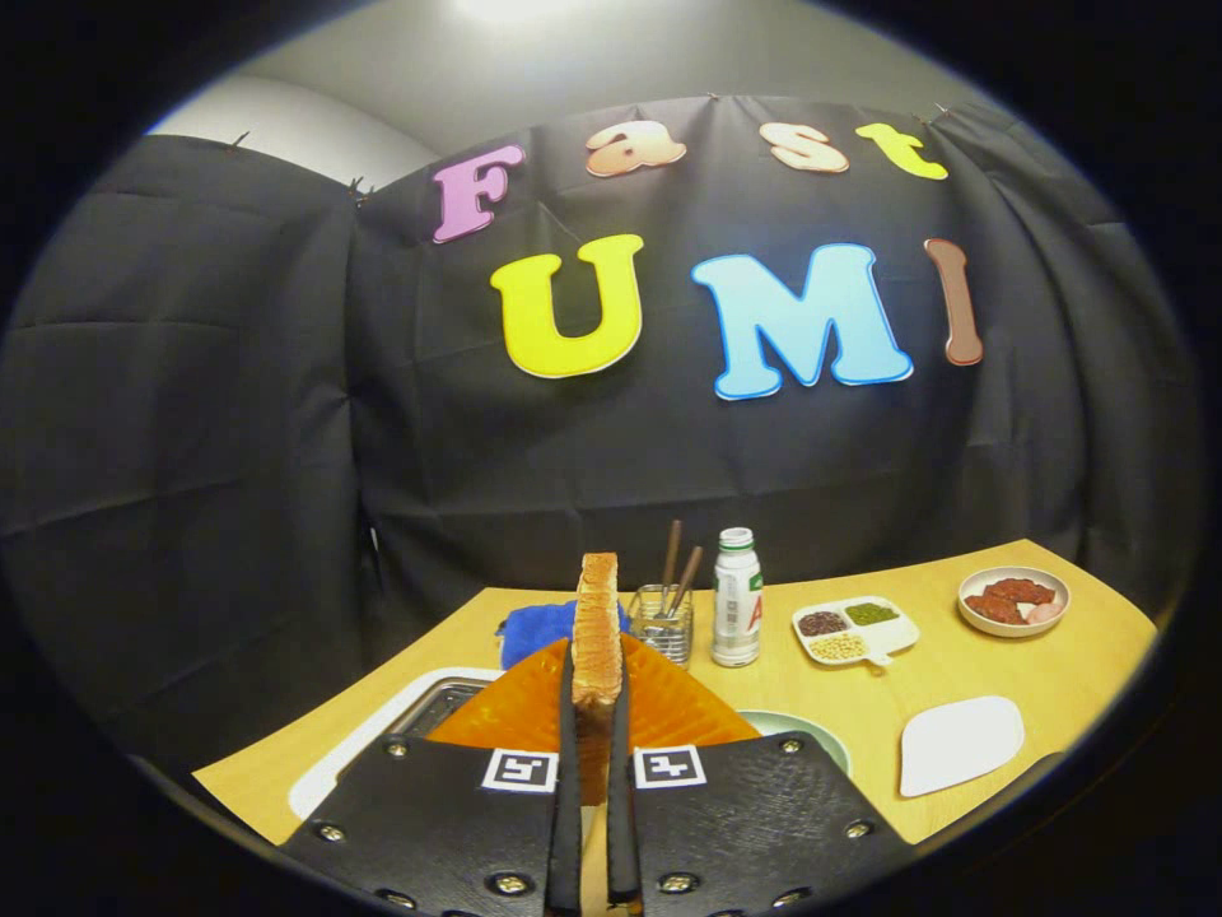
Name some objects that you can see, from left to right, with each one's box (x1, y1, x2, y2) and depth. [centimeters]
yellow letter U: [490, 234, 643, 378]; 77.5 cm
blue cloth: [500, 601, 630, 670]; 51.2 cm
blue letter M: [691, 245, 913, 400]; 63.5 cm
white bottle: [710, 527, 764, 667]; 44.2 cm
white divided dish: [790, 595, 920, 666]; 40.9 cm

